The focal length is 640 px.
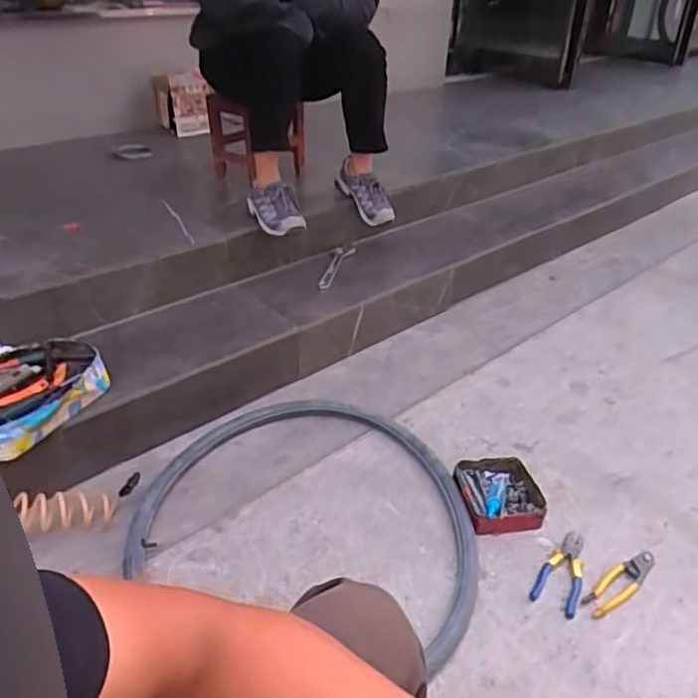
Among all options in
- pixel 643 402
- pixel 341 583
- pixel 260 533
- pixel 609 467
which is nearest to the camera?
pixel 341 583

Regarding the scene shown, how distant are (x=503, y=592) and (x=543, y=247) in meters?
1.322

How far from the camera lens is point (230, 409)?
1500mm

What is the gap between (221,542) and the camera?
1.193 metres

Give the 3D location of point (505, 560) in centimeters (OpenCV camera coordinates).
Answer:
(29.1, 39.2, 119.5)

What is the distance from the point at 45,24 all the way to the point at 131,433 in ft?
4.730

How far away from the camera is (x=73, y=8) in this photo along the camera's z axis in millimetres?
1938

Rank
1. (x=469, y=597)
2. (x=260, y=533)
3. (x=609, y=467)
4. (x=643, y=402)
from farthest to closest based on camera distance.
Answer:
(x=643, y=402) → (x=609, y=467) → (x=260, y=533) → (x=469, y=597)

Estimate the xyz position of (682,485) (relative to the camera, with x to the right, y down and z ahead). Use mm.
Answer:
(706, 289, 1361)

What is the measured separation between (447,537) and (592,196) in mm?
1589

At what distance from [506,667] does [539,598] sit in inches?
6.28

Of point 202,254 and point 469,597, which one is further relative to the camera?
point 202,254

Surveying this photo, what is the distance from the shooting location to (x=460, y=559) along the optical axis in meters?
1.179

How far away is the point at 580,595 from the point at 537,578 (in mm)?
76

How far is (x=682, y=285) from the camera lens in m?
1.990

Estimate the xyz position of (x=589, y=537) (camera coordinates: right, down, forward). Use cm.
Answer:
(46.3, 36.3, 124.0)

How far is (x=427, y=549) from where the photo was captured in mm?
1201

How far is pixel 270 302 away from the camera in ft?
5.467

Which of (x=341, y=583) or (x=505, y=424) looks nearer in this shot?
(x=341, y=583)

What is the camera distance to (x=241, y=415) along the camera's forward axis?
1.498 metres

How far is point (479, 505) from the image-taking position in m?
1.275

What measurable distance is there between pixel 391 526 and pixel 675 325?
43.69 inches

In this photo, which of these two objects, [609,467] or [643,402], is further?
[643,402]
